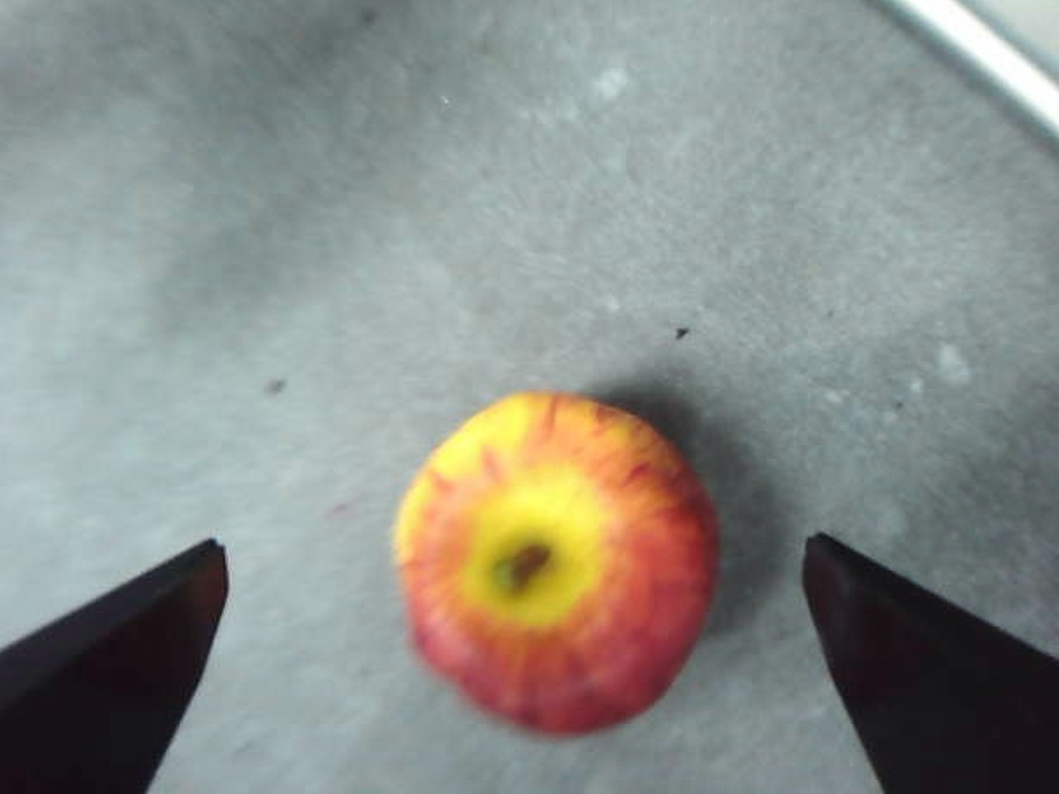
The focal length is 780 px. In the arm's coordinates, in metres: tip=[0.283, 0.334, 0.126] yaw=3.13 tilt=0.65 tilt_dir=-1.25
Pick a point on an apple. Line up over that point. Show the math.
Apple: at (553, 561)
Going straight down, the gripper lands at: (557, 562)
Error right in the picture ≈ -0.001 m
Error up in the picture ≈ 0.000 m
Picture right, in the arm's axes = (cos(yaw), sin(yaw)) = (cos(3.13), sin(3.13)) = (-1.000, 0.012)
Picture up, in the arm's axes = (-sin(yaw), cos(yaw)) = (-0.012, -1.000)
Move = error right × picture right + error up × picture up = -0.001 × (-1.000, 0.012) + 0.000 × (-0.012, -1.000) = (0.001, 0.000) m
Target = tip + move = (0.283, 0.334) + (0.001, 0.000) = (0.284, 0.334) m
Distance to move = √(0.001² + 0.000²) = 0.001 m
Already lined up (within 0.02 m)? 0.001 < 0.02, so yes
